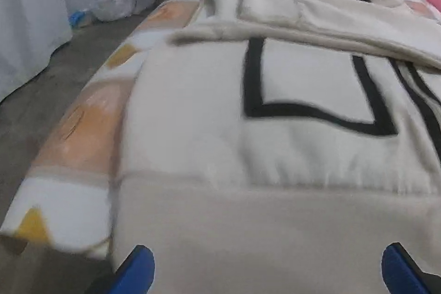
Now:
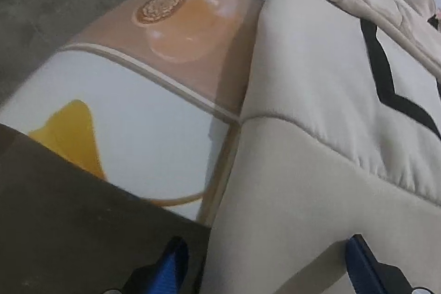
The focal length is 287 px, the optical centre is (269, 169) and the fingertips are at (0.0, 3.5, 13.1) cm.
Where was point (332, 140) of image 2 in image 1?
[182, 176]
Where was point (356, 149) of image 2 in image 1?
[211, 174]
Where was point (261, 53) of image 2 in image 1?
[124, 130]
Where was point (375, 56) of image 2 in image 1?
[250, 74]
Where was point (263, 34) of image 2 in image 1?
[126, 115]
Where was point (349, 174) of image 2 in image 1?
[203, 199]
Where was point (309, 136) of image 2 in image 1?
[154, 183]
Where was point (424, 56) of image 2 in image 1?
[332, 38]
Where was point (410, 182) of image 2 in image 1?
[275, 180]
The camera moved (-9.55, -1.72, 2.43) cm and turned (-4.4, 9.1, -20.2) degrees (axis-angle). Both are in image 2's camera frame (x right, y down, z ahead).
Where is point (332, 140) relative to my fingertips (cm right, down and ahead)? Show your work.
In image 1: (182, 176)
Lens distortion: small
Without the rotation = (182, 176) rotated by (4.4, -9.1, 20.2) degrees = (137, 113)
Disparity in x = 137 - 332 = -195 px
Pixels from centre = 137 - 269 = -132 px
Depth = (focal length · move right - pixels from centre · move ahead) / disparity = (287 · (-9.55) - (-132) · 2.43) / (-195) = (-2740.85 - (-320.76)) / (-195) = -2420.09 / (-195) = 12.4 cm
Right of the camera = (x - centre x) · depth / focal length = (332 - 269) · 12.4 / 287 = 2.7 cm
Down from the camera = (y - centre y) · depth / focal length = (140 - 169) · 12.4 / 287 = -1.3 cm
From the fingertips = (right, down, depth) - fingertips = (2.7, -1.3, 12.4) - (0.0, 3.5, 13.1) = (2.7, -4.8, -0.7) cm
If I closed now, would that point be between the fingertips? no
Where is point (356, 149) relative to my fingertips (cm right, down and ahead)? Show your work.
In image 1: (211, 174)
Lens distortion: small
Without the rotation = (211, 174) rotated by (4.4, -9.1, 20.2) degrees = (168, 122)
Disparity in x = 168 - 356 = -188 px
Pixels from centre = 168 - 269 = -101 px
Depth = (focal length · move right - pixels from centre · move ahead) / disparity = (287 · (-9.55) - (-101) · 2.43) / (-188) = (-2740.85 - (-245.43)) / (-188) = -2495.42 / (-188) = 13.3 cm
Right of the camera ≈ 4.2 cm
Down from the camera ≈ -1.0 cm
From the fingertips = (right, down, depth) - fingertips = (4.2, -1.0, 13.3) - (0.0, 3.5, 13.1) = (4.2, -4.5, 0.2) cm
If I closed now, would that point be between the fingertips? no
